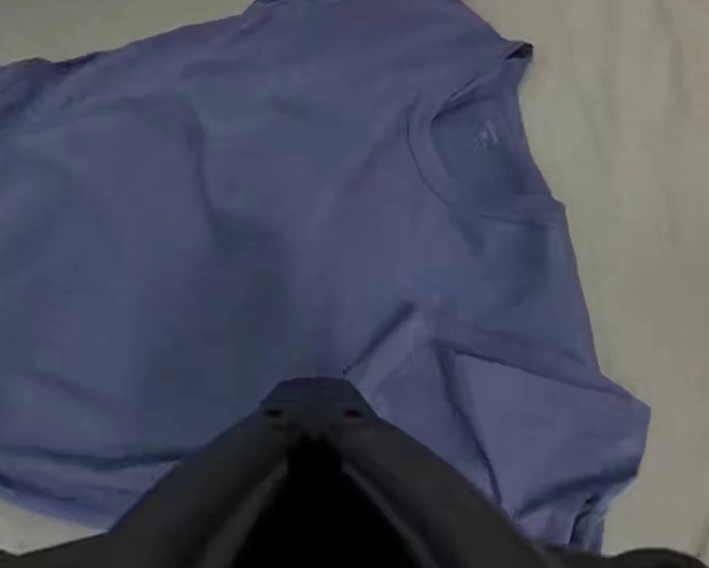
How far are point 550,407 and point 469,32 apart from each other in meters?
0.324

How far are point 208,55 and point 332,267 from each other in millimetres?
265

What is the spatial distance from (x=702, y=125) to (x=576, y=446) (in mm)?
279

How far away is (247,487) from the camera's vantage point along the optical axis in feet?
0.256

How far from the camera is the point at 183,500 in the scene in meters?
0.072

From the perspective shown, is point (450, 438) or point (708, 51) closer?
point (450, 438)

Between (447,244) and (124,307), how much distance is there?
21.0cm

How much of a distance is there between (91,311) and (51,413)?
0.075 meters

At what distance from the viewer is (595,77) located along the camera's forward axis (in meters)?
0.369

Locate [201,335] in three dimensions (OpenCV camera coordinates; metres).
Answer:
(-0.090, 0.033, 0.292)

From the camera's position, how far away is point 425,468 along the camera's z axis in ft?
0.269

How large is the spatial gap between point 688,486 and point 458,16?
0.410 metres

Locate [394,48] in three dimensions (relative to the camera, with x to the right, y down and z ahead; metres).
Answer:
(0.037, -0.199, 0.394)

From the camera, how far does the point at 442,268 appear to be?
0.970ft

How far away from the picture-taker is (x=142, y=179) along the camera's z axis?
354mm

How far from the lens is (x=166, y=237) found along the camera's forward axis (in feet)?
1.073

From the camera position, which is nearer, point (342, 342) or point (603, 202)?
point (342, 342)

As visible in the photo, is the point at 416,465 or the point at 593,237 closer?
the point at 416,465

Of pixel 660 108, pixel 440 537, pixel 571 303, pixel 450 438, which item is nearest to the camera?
pixel 440 537

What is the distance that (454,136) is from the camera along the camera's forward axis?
0.350 metres

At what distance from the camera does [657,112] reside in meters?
0.342

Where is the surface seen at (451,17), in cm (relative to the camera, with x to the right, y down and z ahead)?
(9.4, -23.9, 40.7)

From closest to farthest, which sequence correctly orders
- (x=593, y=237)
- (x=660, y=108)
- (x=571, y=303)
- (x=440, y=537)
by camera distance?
(x=440, y=537) → (x=571, y=303) → (x=593, y=237) → (x=660, y=108)
